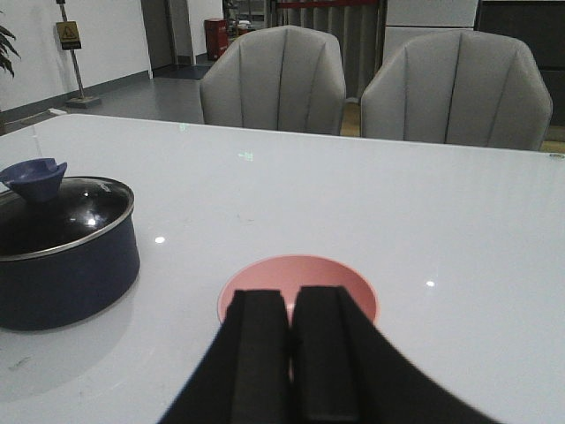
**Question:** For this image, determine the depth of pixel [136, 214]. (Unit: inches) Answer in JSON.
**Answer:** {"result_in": 24.9}

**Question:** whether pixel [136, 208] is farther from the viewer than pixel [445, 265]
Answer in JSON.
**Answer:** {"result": true}

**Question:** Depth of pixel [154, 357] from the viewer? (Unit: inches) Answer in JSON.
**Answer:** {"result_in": 15.4}

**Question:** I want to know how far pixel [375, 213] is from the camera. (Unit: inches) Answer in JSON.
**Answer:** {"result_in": 24.5}

